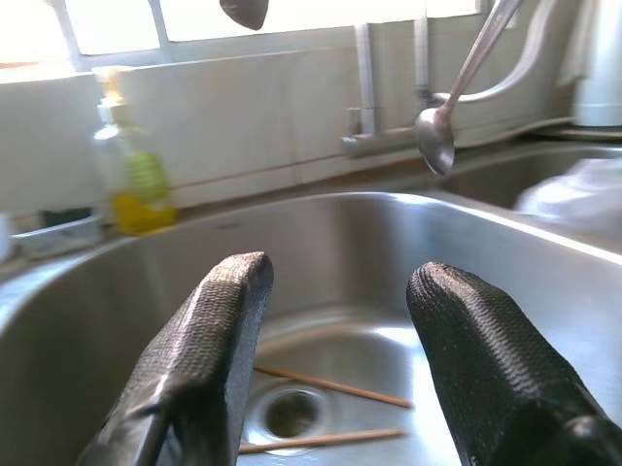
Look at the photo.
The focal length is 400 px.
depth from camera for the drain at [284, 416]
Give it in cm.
44.2

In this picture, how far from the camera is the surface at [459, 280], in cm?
8.3

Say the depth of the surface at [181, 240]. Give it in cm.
47.6

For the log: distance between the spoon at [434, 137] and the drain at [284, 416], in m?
0.377

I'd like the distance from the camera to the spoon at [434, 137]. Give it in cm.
49.4

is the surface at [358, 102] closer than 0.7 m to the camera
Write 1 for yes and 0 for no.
1

